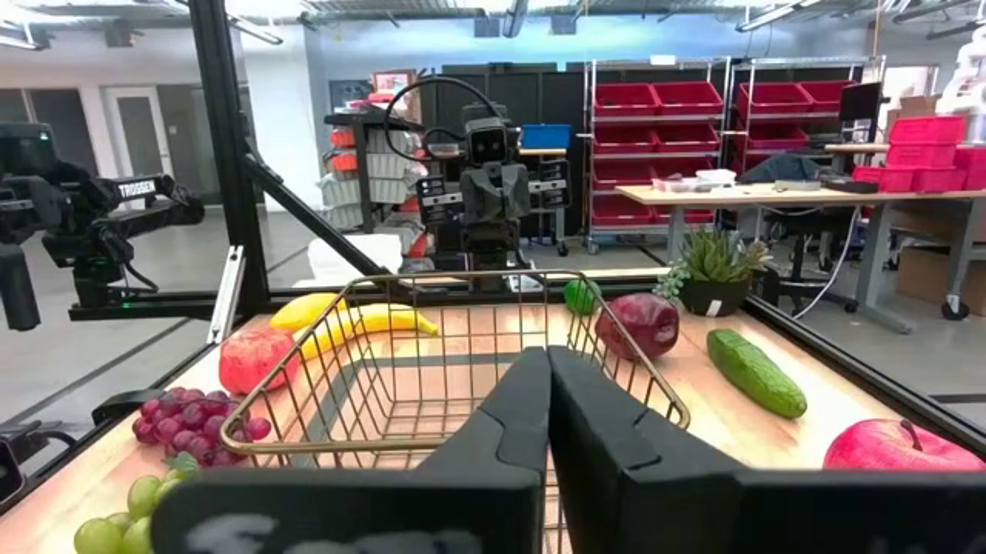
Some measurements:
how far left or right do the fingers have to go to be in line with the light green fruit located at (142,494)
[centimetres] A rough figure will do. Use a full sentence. The side-to-side move that centers the gripper on the light green fruit located at (142,494) is 21 centimetres left.
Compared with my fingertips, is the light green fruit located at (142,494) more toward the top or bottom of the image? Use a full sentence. The light green fruit located at (142,494) is nearer the bottom of the image than the fingertips.
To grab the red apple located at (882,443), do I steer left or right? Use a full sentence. To reach the red apple located at (882,443), the hand has to go right.
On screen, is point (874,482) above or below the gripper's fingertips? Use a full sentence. Point (874,482) appears below the gripper's fingertips in the photo.
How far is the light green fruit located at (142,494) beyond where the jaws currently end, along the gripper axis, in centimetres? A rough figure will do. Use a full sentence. Looking down the gripper's axis, the fingertips are behind the light green fruit located at (142,494) by 13 centimetres.
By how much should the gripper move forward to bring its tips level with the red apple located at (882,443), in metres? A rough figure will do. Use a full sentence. For the fingertips to be even with the red apple located at (882,443), the arm must advance 0.14 metres.
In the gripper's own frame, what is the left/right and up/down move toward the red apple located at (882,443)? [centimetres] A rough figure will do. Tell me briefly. Move 21 centimetres right and 13 centimetres down.
